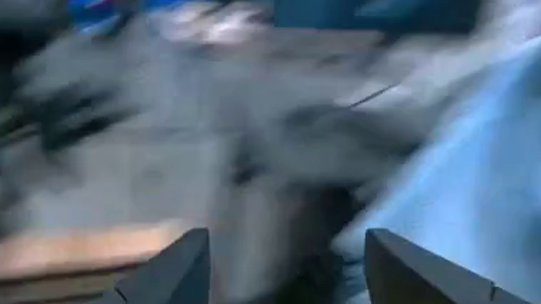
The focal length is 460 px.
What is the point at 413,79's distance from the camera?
1265mm

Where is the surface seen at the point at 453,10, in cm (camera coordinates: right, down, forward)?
(39.4, -30.5, 102.7)

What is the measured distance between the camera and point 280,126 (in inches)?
36.51

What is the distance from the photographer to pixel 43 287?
0.700 m

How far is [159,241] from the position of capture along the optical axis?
33.34 inches

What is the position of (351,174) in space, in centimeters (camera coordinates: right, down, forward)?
(14.1, 4.1, 81.8)

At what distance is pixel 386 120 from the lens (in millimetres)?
1036

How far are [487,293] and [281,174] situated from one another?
70.2 cm

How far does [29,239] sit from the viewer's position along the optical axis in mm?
783

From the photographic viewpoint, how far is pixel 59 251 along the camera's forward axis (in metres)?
0.773

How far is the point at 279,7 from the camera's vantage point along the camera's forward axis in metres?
0.967

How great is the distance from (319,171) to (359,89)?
1.447 feet

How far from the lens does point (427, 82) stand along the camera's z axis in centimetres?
126.5

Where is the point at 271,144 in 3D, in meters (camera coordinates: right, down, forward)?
(0.001, -0.012, 0.857)
